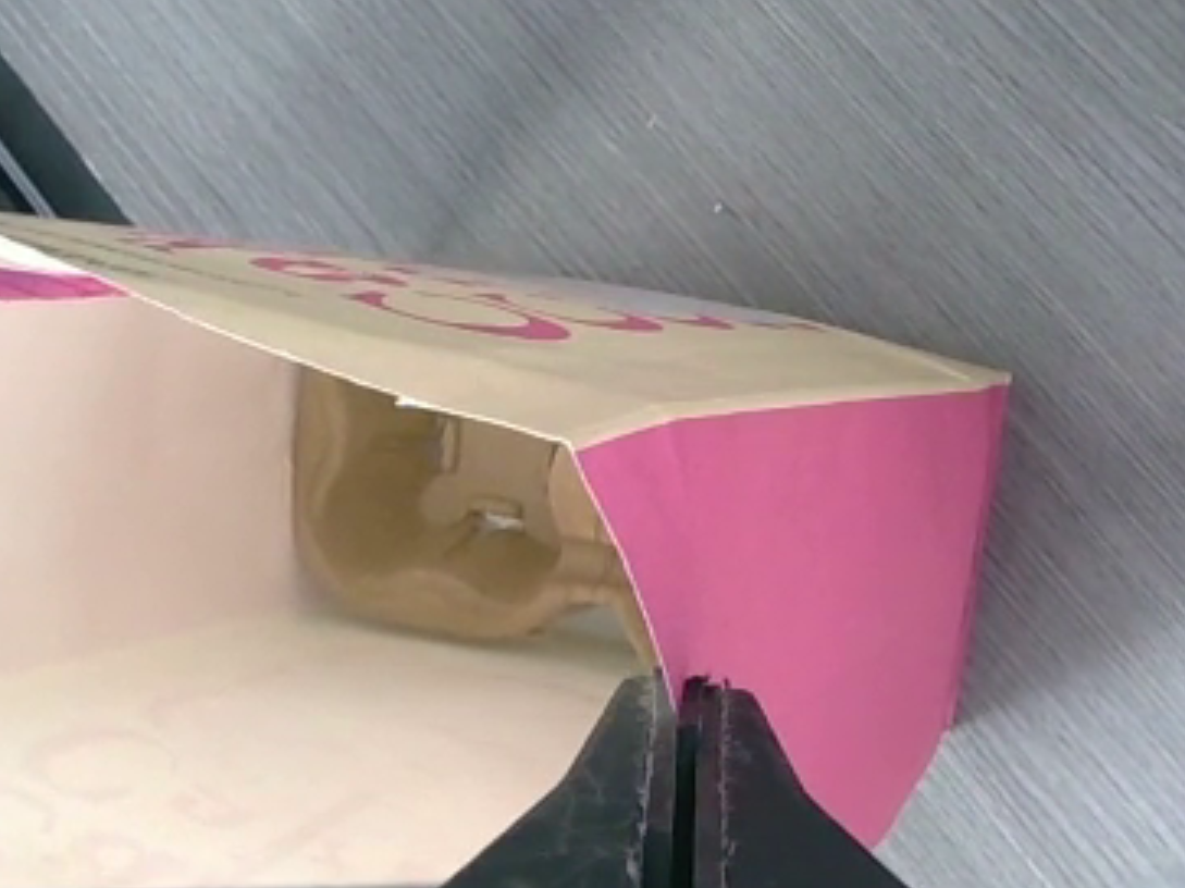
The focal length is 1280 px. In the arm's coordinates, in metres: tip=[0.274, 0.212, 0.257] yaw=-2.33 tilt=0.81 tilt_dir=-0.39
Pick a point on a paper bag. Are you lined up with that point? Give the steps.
Paper bag: pixel (115, 559)
Spot straight below the gripper: (1005, 522)
Error right in the picture ≈ -0.205 m
Error up in the picture ≈ -0.007 m
Picture right, in the arm's axes = (cos(yaw), sin(yaw)) = (cos(-2.33), sin(-2.33)) = (-0.688, -0.725)
Picture up, in the arm's axes = (-sin(yaw), cos(yaw)) = (0.725, -0.688)
Move = error right × picture right + error up × picture up = -0.205 × (-0.688, -0.725) + (-0.007) × (0.725, -0.688) = (0.136, 0.153) m
New position = tip + move = (0.274, 0.212) + (0.136, 0.153) = (0.410, 0.365) m
Length of the move = √(0.136² + 0.153²) = 0.205 m
Lined up (within 0.02 m)? 0.205 ≥ 0.02, so no
